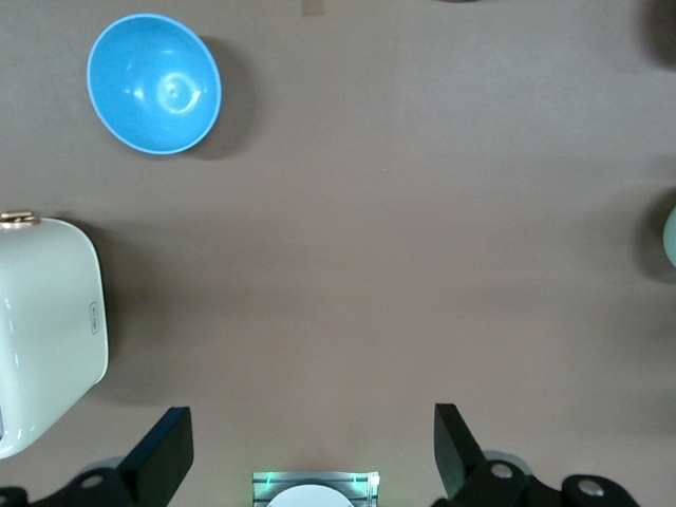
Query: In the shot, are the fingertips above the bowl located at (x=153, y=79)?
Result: No.
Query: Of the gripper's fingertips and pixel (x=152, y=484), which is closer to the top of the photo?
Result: The gripper's fingertips are nearer the top of the photo than pixel (x=152, y=484).
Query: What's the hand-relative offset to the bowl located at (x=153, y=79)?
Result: I can touch the bowl located at (x=153, y=79) with my fingertips by moving 200 mm left, 235 mm up and 311 mm forward.
